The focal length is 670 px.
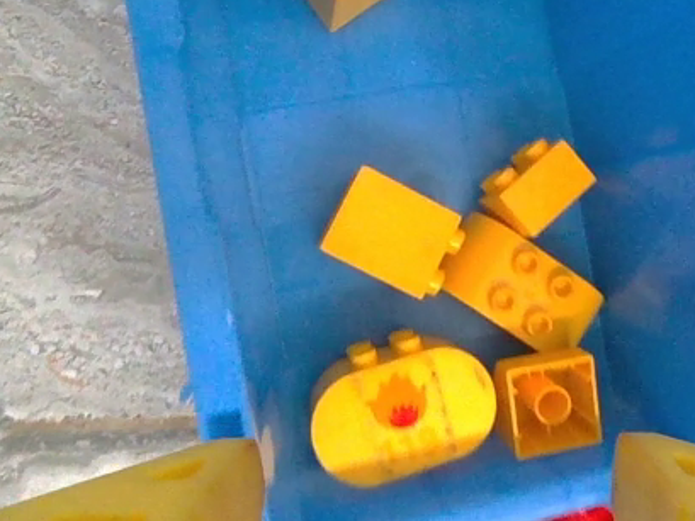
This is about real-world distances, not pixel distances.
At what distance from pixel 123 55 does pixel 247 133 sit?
5.4 centimetres

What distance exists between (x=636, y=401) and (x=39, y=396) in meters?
0.217

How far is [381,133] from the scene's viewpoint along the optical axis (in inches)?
10.03

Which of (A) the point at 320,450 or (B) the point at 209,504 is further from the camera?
(A) the point at 320,450

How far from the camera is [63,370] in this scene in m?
0.253

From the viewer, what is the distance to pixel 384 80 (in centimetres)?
25.4

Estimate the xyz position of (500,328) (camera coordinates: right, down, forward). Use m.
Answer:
(0.060, 0.026, 0.257)

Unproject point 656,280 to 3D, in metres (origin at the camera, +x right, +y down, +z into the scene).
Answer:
(0.104, 0.007, 0.214)

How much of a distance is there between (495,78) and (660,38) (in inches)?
3.16

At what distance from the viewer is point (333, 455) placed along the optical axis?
0.223 m

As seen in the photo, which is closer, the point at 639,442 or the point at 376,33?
the point at 639,442

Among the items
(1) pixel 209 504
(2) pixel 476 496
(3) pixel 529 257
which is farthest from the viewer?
(3) pixel 529 257

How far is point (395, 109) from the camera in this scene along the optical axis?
255 millimetres

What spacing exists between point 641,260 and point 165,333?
17.2cm

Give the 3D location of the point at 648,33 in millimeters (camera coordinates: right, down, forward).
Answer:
(91, -69, 190)

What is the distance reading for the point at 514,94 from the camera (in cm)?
25.7

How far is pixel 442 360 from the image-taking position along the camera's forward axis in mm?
226

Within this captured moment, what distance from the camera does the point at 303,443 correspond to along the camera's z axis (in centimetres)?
24.1

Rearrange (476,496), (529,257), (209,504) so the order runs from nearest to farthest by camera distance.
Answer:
(209,504) < (476,496) < (529,257)

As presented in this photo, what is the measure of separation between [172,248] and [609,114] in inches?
6.26

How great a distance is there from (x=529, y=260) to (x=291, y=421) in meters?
0.103

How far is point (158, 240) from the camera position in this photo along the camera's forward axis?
0.831 feet

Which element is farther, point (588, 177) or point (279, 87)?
point (279, 87)
